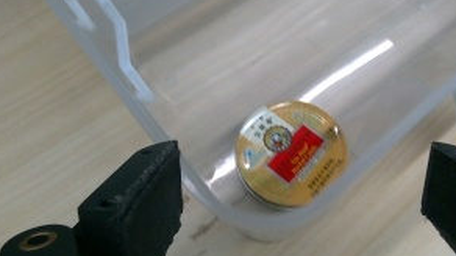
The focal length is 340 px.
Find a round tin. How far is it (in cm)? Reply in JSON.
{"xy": [291, 153], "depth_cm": 21.5}
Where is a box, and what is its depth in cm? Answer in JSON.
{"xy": [442, 32], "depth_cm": 28.1}
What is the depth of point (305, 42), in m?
0.276
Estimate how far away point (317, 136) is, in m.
0.219
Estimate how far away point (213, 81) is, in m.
0.262
